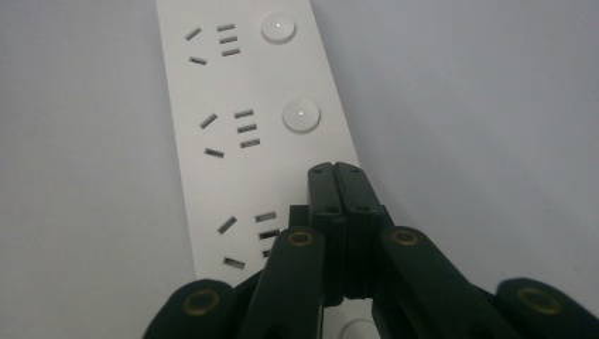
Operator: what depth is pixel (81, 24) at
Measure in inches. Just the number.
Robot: 6.7
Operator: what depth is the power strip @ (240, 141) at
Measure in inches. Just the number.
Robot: 4.6
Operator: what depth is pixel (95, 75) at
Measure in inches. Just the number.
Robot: 6.4
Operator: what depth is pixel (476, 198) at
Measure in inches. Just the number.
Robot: 5.5
